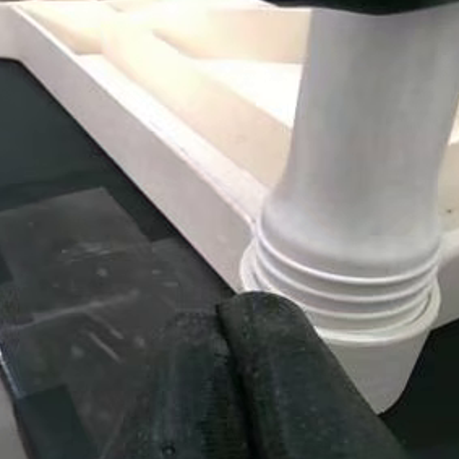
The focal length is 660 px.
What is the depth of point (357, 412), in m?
0.067
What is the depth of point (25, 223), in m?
0.286
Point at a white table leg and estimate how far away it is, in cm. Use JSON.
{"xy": [346, 244], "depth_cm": 16.3}
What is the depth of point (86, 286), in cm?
25.7
